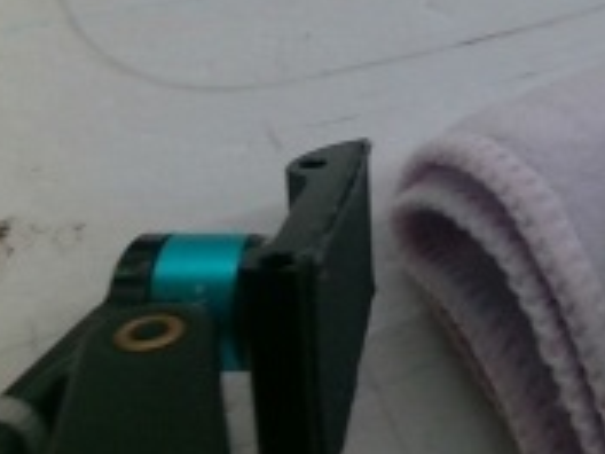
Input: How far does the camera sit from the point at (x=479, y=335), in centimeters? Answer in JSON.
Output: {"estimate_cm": 9.2}
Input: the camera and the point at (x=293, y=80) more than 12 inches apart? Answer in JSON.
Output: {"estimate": false}
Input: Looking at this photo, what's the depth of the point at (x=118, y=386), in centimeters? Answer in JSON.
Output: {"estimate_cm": 6.6}
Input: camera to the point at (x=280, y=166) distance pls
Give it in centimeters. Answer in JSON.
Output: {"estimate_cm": 12.7}
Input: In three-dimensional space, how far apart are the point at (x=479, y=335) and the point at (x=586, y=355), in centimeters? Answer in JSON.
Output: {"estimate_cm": 1.5}
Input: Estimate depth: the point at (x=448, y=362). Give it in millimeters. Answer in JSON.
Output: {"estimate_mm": 110}
